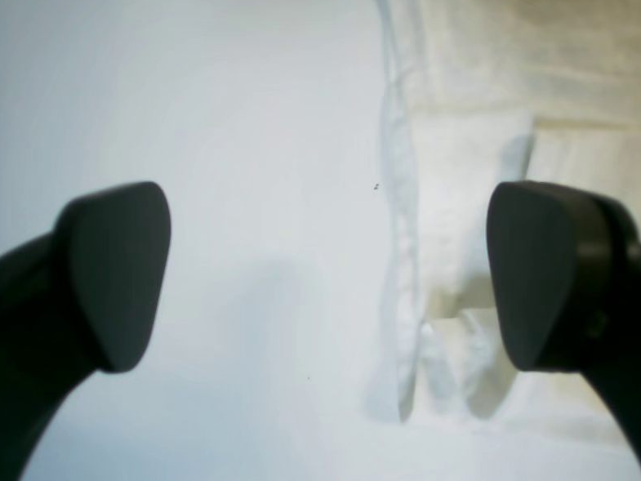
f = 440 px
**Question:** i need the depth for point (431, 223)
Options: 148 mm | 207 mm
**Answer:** 207 mm

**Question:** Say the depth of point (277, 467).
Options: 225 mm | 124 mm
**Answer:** 225 mm

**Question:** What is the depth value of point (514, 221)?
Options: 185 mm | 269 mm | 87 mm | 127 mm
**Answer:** 87 mm

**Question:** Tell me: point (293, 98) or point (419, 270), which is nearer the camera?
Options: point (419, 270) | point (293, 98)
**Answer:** point (419, 270)

